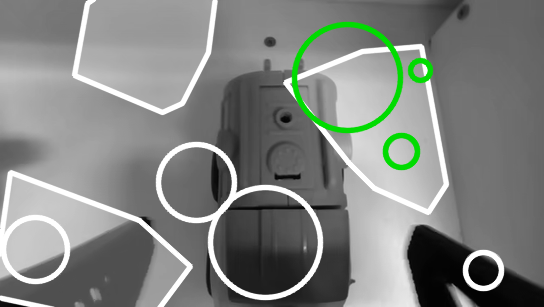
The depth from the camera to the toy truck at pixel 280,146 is 88 millimeters.
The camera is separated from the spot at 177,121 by 164 millimeters.
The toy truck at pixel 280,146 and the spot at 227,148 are 19 millimeters apart.
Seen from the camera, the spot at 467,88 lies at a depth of 154 millimeters.
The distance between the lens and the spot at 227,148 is 94 millimeters.
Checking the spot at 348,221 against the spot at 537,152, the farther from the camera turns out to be the spot at 537,152.
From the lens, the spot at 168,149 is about 159 millimeters away.
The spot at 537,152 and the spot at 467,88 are 53 millimeters apart.
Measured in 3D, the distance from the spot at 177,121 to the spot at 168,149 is 18 millimeters.
